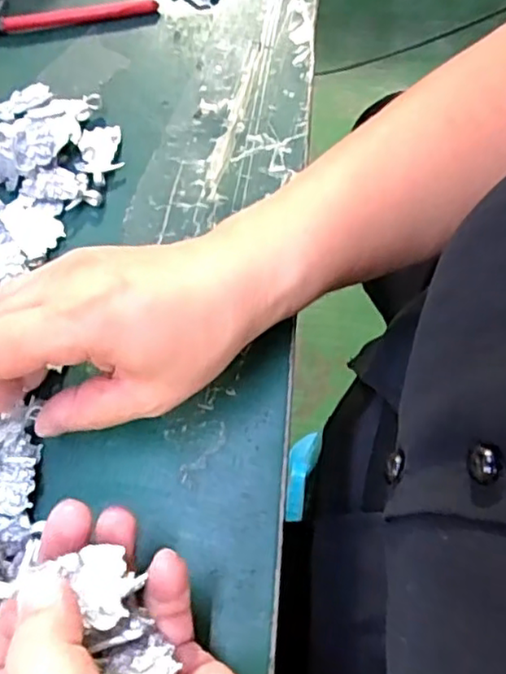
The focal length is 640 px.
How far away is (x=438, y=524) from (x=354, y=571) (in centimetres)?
12.3

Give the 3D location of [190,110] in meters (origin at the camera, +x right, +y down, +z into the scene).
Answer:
(-0.037, -0.134, 0.369)

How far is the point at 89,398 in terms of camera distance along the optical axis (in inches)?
10.33

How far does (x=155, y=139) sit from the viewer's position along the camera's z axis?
1.202 ft

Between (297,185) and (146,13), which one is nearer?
(297,185)

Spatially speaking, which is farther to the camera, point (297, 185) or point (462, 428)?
point (297, 185)

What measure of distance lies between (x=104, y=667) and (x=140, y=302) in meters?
0.120

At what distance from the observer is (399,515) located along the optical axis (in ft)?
0.659

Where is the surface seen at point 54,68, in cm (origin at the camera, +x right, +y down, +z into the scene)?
(-12.4, -16.8, 38.9)

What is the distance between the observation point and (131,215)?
0.346 metres

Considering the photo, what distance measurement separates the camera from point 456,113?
0.286 meters

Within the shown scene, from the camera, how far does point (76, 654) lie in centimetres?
18.9

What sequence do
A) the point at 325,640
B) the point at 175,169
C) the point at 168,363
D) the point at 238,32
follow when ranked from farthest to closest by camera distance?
the point at 238,32, the point at 175,169, the point at 325,640, the point at 168,363

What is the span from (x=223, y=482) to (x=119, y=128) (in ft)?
0.685

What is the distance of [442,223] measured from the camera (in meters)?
0.291

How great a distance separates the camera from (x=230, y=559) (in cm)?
27.4

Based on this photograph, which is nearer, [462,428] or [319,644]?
[462,428]

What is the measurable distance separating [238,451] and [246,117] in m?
0.193

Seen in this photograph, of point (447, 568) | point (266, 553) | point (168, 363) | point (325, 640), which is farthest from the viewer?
point (325, 640)

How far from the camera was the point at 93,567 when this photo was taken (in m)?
0.217

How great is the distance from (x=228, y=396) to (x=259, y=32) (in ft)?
0.781

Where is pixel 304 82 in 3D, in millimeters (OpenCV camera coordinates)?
(31, -154, 375)

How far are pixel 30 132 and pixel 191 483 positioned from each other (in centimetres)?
21.0
